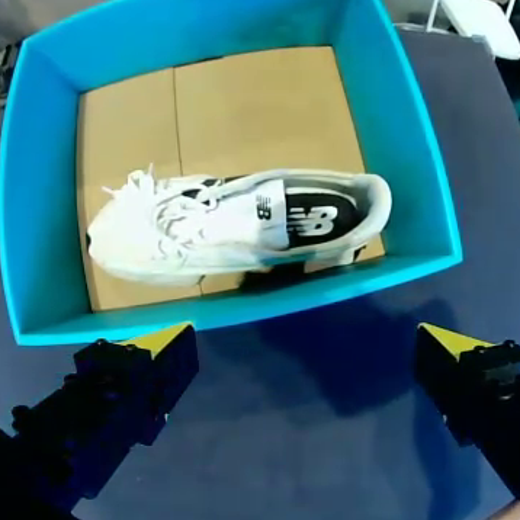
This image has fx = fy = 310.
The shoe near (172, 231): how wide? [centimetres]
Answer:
roughly 7.7 cm
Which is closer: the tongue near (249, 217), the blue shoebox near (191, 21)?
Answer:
the tongue
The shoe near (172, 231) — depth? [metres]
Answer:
roughly 0.233 m
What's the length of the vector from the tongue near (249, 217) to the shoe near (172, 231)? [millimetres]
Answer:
roughly 68 mm
